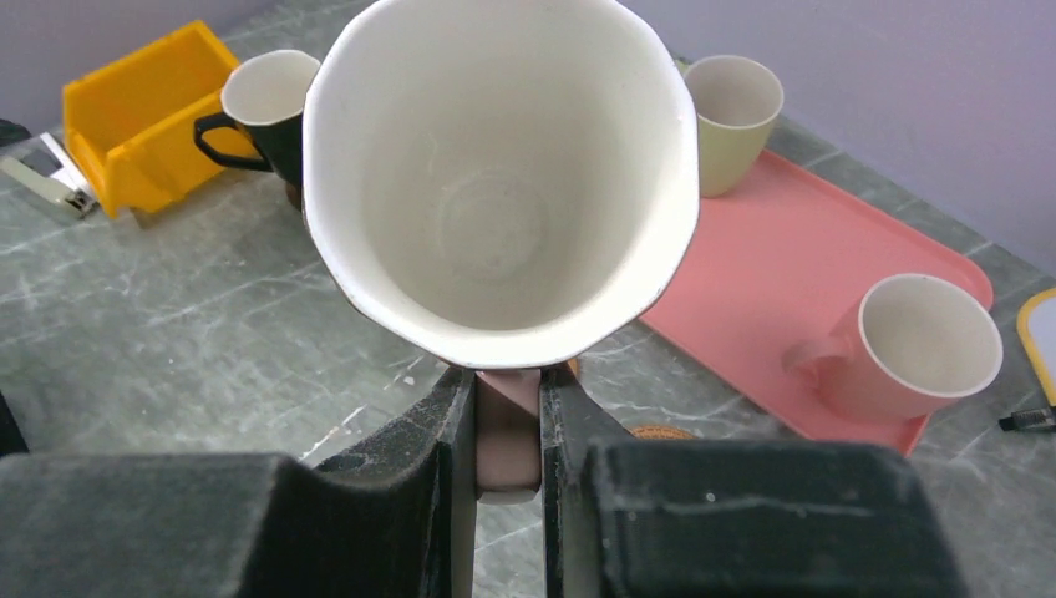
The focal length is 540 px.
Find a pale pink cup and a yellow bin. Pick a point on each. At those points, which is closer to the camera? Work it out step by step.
Pale pink cup: at (910, 354), depth ≈ 37.4 cm
Yellow bin: at (133, 105), depth ≈ 54.4 cm
Compare the depths: 37.4 < 54.4
Closer: pale pink cup
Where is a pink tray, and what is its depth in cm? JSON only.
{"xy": [793, 248], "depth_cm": 47.4}
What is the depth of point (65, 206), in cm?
51.5
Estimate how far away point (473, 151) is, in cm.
13.9
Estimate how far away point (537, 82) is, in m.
0.125
